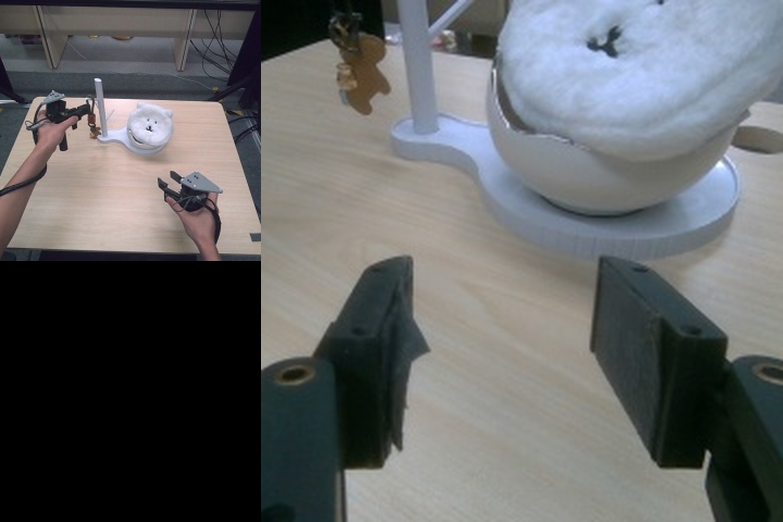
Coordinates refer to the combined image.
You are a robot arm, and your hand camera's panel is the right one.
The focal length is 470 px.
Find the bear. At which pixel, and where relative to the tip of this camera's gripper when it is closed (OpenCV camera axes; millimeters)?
(640, 66), offset (56, -90, 98)

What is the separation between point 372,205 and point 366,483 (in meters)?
0.192

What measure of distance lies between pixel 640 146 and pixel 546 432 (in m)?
0.123

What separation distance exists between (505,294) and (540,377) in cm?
5.4

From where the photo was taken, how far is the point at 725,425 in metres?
0.073

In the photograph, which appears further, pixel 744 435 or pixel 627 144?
pixel 627 144

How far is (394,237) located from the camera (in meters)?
0.284

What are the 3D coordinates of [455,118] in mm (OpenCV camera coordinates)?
(-56, -119, 389)

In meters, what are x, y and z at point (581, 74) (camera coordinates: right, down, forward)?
(0.027, -0.086, 0.223)

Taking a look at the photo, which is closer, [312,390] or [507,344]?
[312,390]

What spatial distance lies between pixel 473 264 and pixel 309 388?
206mm

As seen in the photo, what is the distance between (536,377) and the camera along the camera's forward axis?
210 millimetres

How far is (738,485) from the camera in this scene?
0.071m

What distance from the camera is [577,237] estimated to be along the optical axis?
0.268 metres

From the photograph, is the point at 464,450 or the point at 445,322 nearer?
the point at 464,450

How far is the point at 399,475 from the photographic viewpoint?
17.2 cm

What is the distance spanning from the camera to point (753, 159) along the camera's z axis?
37.0cm

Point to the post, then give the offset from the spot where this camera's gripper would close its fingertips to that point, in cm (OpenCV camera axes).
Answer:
(420, 53), offset (-6.7, -15.6, 22.0)

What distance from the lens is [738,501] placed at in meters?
0.068
